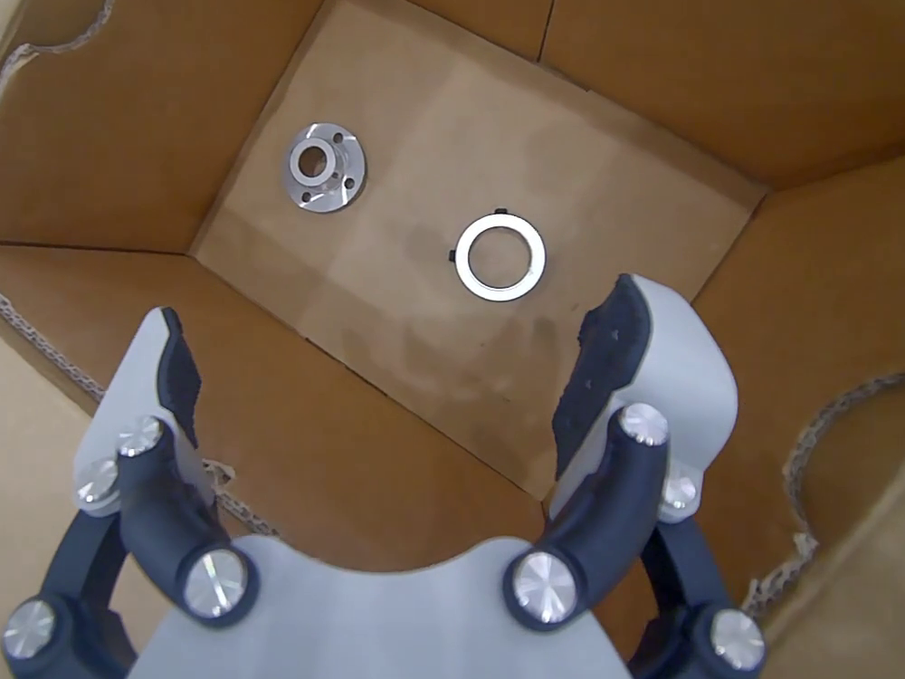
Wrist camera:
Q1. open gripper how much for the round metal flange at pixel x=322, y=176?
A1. 4.9 cm

